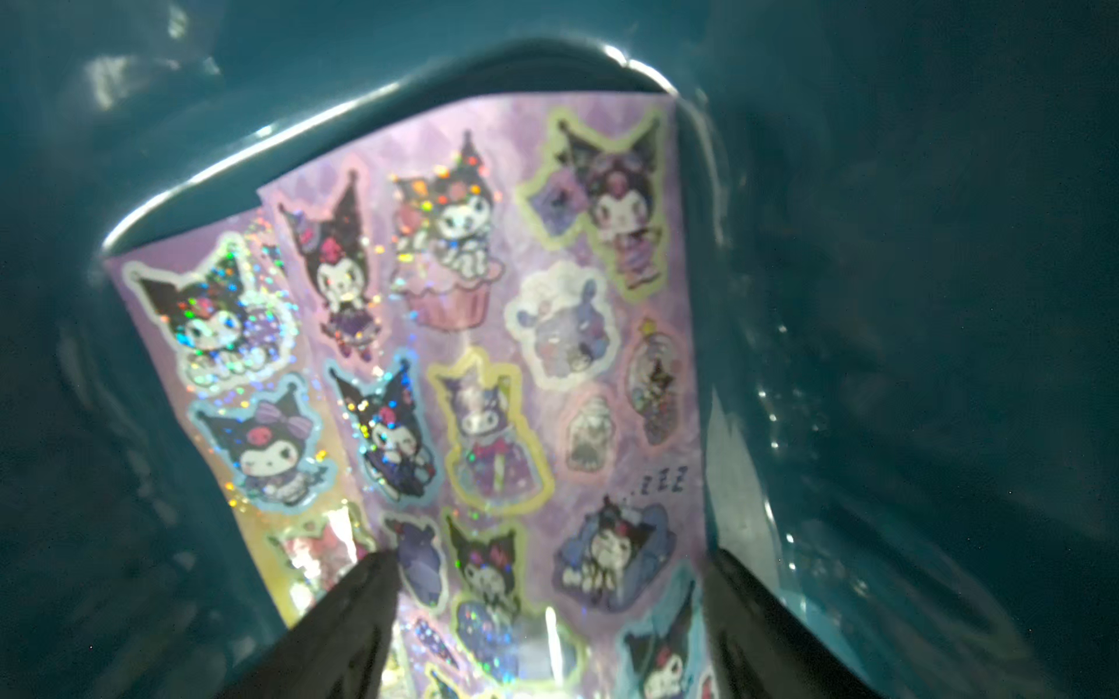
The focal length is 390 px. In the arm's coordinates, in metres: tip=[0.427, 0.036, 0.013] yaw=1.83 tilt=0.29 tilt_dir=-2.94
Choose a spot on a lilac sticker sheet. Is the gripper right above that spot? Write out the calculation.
Lilac sticker sheet: at (479, 239)
Where the gripper would land: (550, 570)
Gap right in the image ≈ -0.012 m
Gap up in the image ≈ 0.071 m
Image right, in the arm's axes = (cos(yaw), sin(yaw)) = (cos(1.83), sin(1.83)) = (-0.256, 0.967)
Image up, in the arm's axes = (-sin(yaw), cos(yaw)) = (-0.967, -0.256)
Move = gap right · image right + gap up · image up = -0.012 · (-0.256, 0.967) + 0.071 · (-0.967, -0.256) = (-0.066, -0.030) m
Goal = tip + move = (0.427, 0.036) + (-0.066, -0.030) = (0.361, 0.006) m
Distance to move = √((-0.066)² + (-0.030)²) = 0.072 m
Lined up (within 0.02 m)? 0.072 ≥ 0.02, so no
